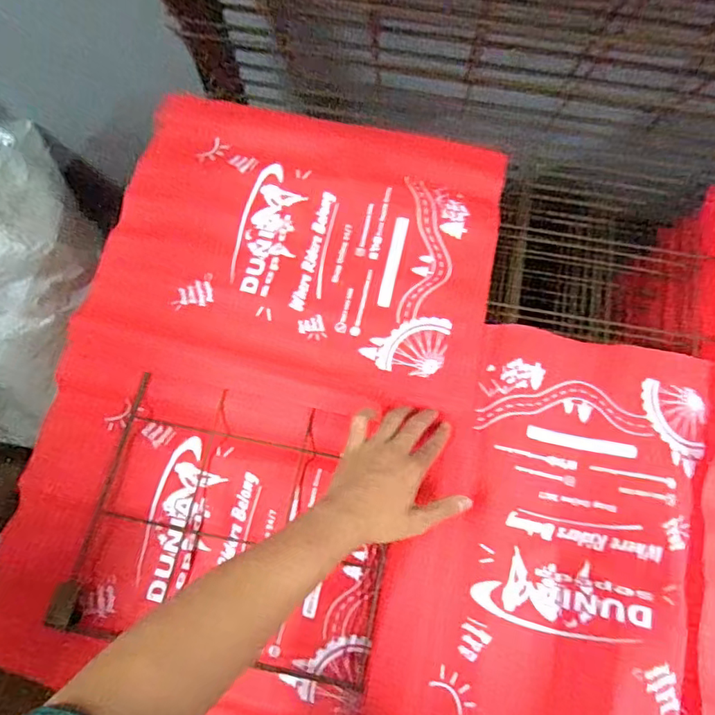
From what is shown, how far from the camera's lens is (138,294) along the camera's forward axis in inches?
23.75

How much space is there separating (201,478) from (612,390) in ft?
1.47

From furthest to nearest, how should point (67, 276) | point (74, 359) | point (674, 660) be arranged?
point (67, 276), point (74, 359), point (674, 660)

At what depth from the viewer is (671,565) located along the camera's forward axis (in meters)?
0.52

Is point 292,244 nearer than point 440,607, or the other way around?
point 440,607

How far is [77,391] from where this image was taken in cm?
59.5

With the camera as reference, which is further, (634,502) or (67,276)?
(67,276)

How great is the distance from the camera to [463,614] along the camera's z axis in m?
0.51

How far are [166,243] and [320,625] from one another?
17.58 inches

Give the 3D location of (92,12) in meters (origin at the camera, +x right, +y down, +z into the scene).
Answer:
(-0.480, -0.625, 0.968)

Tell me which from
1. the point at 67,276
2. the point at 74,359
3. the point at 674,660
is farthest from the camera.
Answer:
the point at 67,276

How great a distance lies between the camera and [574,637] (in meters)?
0.50

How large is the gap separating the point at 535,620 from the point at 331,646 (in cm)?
19.9

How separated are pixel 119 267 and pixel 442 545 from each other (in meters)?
0.46

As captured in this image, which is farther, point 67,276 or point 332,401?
point 67,276

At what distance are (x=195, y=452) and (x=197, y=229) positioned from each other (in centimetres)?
25.6

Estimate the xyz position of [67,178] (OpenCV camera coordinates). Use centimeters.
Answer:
(-55.6, -34.4, 102.5)

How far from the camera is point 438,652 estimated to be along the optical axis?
499 millimetres

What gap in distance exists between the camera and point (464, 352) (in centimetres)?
58.7

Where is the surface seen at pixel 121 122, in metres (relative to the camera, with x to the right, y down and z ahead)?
(-0.475, -0.474, 1.076)

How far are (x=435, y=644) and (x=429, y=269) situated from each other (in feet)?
1.28

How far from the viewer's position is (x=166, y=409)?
58.9cm

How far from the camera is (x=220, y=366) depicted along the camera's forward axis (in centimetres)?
59.4
